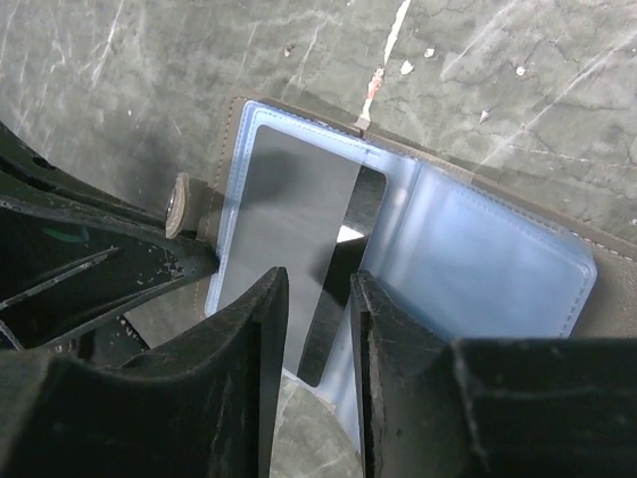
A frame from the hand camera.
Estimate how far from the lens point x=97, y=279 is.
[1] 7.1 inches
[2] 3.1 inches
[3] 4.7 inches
1
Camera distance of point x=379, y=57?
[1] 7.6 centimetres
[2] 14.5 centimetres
2
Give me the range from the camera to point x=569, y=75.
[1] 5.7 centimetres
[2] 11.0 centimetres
2
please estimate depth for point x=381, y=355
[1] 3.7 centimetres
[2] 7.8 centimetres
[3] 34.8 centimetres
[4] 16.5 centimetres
2
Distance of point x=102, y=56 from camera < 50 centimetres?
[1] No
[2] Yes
2
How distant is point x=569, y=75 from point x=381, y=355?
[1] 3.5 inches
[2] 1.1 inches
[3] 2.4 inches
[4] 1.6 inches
1
